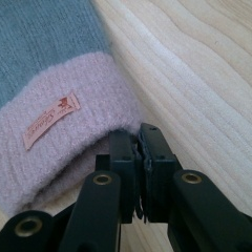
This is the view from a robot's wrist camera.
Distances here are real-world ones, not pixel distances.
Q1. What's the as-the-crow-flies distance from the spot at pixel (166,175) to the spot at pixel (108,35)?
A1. The distance of the spot at pixel (166,175) from the spot at pixel (108,35) is about 115 millimeters.

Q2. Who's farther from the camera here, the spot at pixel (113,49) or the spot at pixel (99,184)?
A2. Checking the spot at pixel (113,49) against the spot at pixel (99,184), the farther from the camera turns out to be the spot at pixel (113,49).

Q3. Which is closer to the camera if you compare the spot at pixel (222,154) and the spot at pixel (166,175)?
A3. Looking at the spot at pixel (222,154) and the spot at pixel (166,175), the camera sits closer to the spot at pixel (166,175).

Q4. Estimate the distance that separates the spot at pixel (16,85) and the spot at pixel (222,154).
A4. A string stretched from the spot at pixel (16,85) to the spot at pixel (222,154) would measure 125 millimeters.

